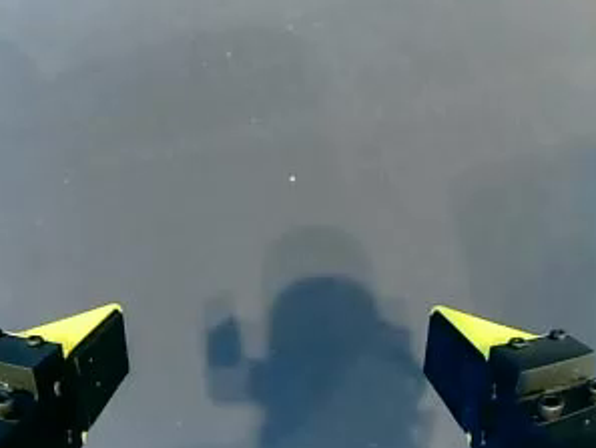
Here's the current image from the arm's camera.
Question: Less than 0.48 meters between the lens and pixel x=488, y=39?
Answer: Yes.

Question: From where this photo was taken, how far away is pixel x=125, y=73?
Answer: 0.285 meters.

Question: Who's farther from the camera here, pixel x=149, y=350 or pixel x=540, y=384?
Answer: Pixel x=149, y=350.

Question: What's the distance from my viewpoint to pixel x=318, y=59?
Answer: 0.280 meters.

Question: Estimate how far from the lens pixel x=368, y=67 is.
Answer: 0.278 meters.

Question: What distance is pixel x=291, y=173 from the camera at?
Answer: 0.273 meters.

